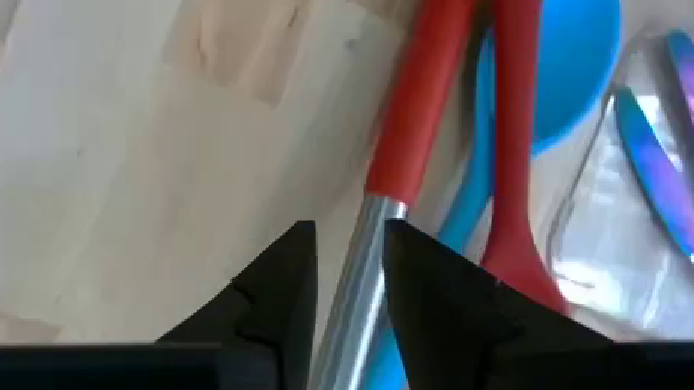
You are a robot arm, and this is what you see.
From where this photo was taken, how far away is the silver shaft seen at x=354, y=277?
A. 34.2 centimeters
B. 127.8 centimeters
C. 17.7 centimeters
D. 66.1 centimeters
C. 17.7 centimeters
From the camera, how far is the spot at x=366, y=125?
A. 44.3 centimeters
B. 29.0 centimeters
C. 19.0 centimeters
D. 12.4 centimeters
C. 19.0 centimeters
Looking at this photo, is the spot at x=130, y=139 or the spot at x=447, y=39 farther from where the picture was taken?
A. the spot at x=447, y=39
B. the spot at x=130, y=139
A. the spot at x=447, y=39
Looking at this photo, what's the depth of the spot at x=113, y=91?
A. 15.1 centimeters
B. 23.4 centimeters
A. 15.1 centimeters
